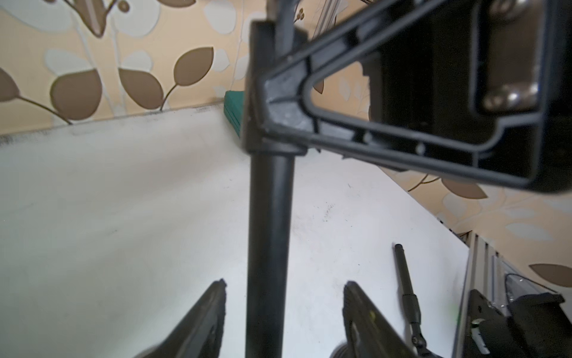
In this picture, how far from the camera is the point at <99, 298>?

~23.6 cm

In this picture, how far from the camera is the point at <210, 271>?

~29.3 cm

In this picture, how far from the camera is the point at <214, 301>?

~8.0 cm

